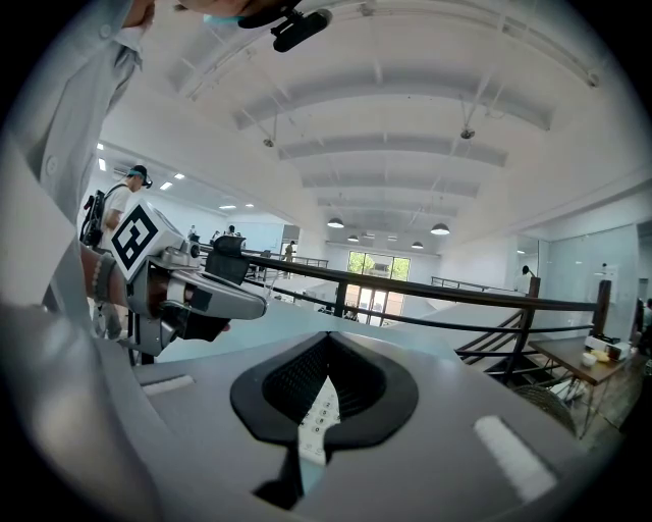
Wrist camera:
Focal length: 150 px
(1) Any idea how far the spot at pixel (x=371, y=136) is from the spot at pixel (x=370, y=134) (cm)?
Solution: approx. 5.8 cm
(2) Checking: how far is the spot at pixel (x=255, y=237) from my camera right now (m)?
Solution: approx. 5.695 m
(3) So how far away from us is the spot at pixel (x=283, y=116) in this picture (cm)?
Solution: approx. 243.6 cm
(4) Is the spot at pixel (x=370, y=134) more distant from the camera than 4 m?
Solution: no
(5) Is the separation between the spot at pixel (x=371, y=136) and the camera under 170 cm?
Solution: no
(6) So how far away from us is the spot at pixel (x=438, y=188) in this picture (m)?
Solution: approx. 3.676 m
